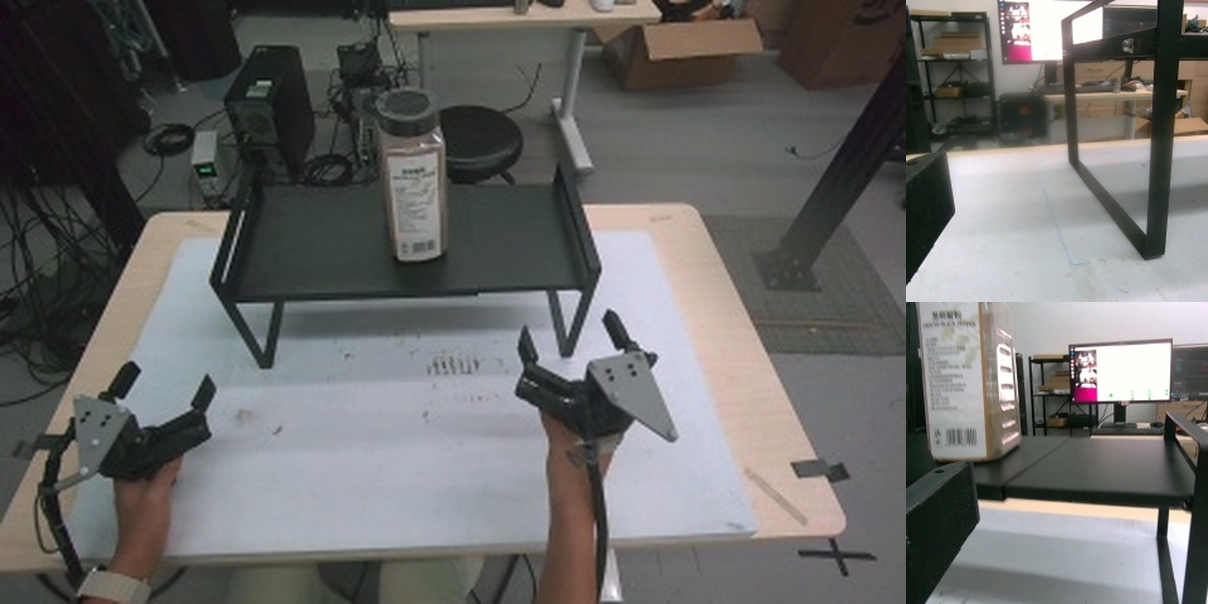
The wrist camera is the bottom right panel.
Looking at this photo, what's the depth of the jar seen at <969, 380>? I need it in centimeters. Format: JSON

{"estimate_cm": 24.8}

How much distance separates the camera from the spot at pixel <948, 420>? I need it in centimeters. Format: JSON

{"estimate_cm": 25.6}

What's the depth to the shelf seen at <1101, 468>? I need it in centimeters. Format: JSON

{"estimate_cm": 23.0}

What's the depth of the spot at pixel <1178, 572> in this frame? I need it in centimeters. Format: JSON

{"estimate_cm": 31.0}

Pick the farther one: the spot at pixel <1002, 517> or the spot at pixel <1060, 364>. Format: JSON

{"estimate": "spot at pixel <1060, 364>"}

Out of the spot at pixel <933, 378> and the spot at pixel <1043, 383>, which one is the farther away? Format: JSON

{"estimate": "spot at pixel <1043, 383>"}

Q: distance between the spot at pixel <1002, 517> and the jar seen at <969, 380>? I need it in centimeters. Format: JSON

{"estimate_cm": 28.7}

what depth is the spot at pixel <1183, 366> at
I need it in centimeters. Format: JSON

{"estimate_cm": 152.3}

